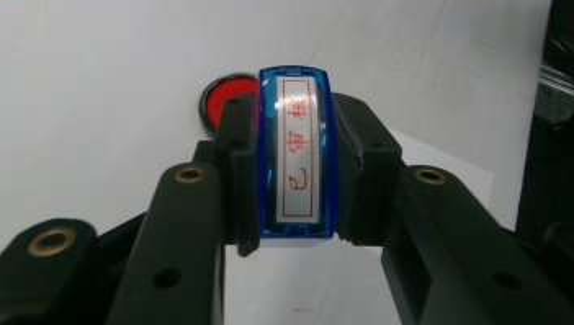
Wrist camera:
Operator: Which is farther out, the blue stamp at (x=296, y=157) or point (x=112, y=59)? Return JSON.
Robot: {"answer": "point (x=112, y=59)"}
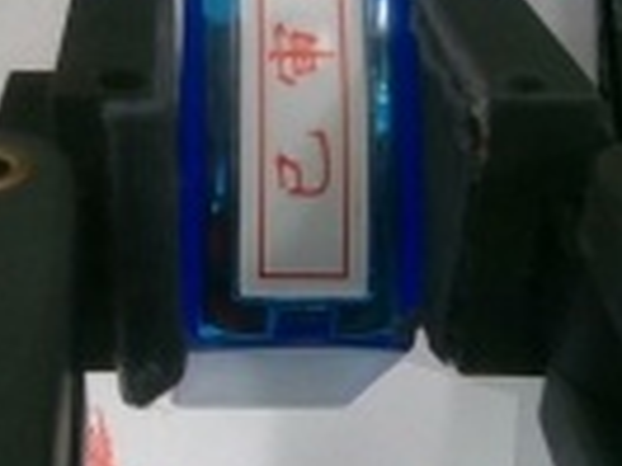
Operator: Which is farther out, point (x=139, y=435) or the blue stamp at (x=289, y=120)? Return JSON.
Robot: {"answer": "point (x=139, y=435)"}
